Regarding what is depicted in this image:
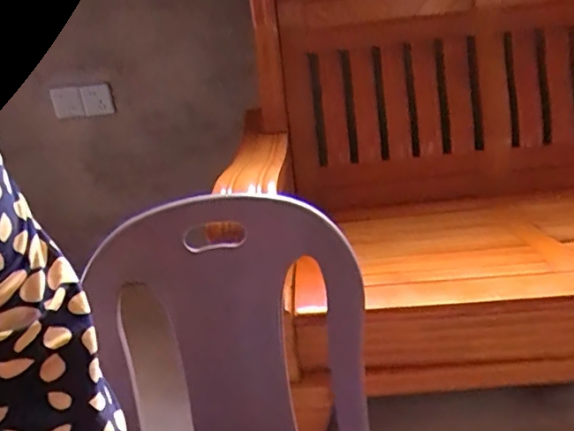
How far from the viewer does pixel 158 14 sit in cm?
151.7

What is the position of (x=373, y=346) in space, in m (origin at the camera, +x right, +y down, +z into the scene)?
(0.167, 0.254, 1.090)

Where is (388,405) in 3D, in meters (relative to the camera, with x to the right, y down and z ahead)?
(0.200, 0.376, 1.110)

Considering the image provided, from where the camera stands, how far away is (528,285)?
3.462 ft

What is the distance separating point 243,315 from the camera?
0.793 m

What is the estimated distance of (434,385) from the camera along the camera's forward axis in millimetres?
1143

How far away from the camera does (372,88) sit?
4.858ft

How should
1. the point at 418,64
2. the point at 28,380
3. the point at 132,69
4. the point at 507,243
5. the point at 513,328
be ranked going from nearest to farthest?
1. the point at 28,380
2. the point at 513,328
3. the point at 507,243
4. the point at 418,64
5. the point at 132,69

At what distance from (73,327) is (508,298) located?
91.9 cm

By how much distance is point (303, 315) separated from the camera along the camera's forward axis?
1.051m

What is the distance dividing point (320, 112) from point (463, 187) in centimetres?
43.2

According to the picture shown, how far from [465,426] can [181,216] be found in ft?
2.338

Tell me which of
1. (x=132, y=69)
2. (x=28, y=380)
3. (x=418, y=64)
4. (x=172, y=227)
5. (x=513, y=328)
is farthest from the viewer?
(x=132, y=69)

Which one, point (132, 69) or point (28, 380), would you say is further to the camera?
point (132, 69)

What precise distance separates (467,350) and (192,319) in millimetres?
581

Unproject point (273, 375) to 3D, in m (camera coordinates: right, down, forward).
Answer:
(-0.019, 0.220, 0.771)

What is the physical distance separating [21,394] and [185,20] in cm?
136.4

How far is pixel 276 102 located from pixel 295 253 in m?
0.807

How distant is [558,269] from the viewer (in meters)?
1.084

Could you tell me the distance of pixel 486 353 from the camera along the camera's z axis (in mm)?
1122

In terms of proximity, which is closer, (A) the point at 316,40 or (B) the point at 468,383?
(B) the point at 468,383

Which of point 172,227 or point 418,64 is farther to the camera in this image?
point 418,64

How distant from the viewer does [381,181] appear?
5.187 ft
